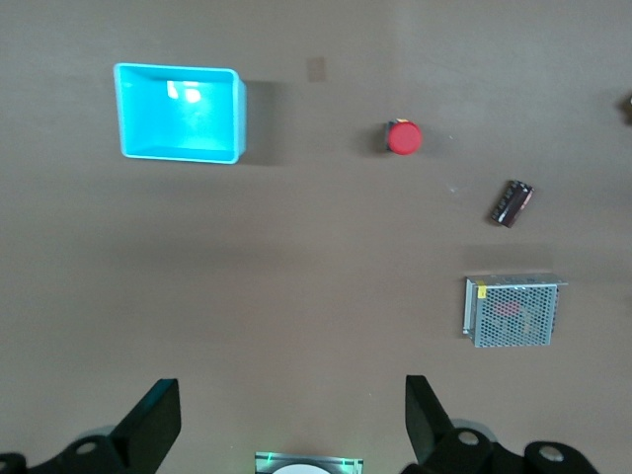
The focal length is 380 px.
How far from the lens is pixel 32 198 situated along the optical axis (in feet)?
1.851

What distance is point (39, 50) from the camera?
503 millimetres

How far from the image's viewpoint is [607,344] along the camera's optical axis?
590 mm

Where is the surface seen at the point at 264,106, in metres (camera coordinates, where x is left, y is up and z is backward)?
(0.073, 0.181, -0.511)

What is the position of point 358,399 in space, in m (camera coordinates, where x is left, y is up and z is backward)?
(-0.067, -0.267, -0.643)

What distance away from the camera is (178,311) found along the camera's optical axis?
1.998 ft

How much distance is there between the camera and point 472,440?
0.102 metres

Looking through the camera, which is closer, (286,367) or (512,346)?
(512,346)

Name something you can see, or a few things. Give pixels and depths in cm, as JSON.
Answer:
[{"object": "cyan box", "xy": [177, 115], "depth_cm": 51.8}, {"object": "red button", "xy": [403, 137], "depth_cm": 44.1}]

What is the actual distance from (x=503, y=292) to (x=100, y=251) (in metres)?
0.600

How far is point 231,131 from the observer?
521 mm

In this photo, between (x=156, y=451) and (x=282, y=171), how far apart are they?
441mm

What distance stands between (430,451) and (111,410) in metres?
0.731

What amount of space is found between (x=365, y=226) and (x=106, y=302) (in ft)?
1.412

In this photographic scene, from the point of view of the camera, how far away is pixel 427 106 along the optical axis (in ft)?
1.644

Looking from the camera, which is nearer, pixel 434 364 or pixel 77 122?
pixel 77 122

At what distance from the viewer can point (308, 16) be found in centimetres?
47.7

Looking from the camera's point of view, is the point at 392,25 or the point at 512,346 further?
the point at 512,346
